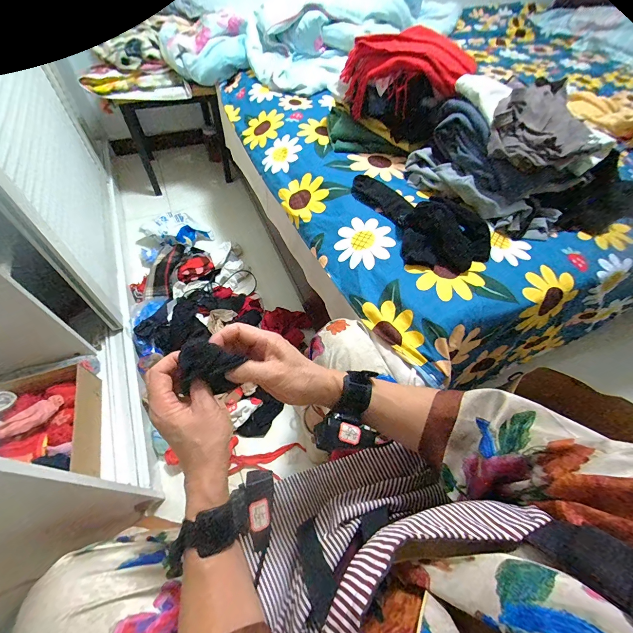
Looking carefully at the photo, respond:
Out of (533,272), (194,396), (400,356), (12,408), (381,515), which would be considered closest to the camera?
(194,396)

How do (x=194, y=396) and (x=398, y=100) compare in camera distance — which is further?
(x=398, y=100)

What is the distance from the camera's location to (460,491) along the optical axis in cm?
34.9

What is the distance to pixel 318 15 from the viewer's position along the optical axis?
100.3cm

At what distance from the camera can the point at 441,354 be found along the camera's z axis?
1.750 ft

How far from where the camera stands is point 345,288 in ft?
2.059

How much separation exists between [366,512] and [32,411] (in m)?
0.834

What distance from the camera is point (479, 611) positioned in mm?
189

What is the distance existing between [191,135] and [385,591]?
7.072 feet

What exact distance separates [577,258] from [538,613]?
708 mm

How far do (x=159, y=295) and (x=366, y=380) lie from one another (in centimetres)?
100.5

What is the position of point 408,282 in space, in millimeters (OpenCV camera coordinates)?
(175, -65, 572)

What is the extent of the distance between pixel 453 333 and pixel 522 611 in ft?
1.325

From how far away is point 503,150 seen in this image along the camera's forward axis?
0.624m

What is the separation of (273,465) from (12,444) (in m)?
0.612

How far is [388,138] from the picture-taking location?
0.792 meters

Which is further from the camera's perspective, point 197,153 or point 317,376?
point 197,153

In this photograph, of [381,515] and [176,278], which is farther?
[176,278]

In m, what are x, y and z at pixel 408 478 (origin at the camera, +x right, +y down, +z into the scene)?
(0.130, 0.229, 0.425)

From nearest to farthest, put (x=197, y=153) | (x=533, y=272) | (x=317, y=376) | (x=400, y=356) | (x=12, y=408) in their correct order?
(x=317, y=376), (x=400, y=356), (x=533, y=272), (x=12, y=408), (x=197, y=153)

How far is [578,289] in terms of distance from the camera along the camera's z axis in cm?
63.2

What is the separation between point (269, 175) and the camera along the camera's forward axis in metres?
0.872

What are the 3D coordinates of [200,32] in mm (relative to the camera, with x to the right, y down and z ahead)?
(-458, -1123, 1192)
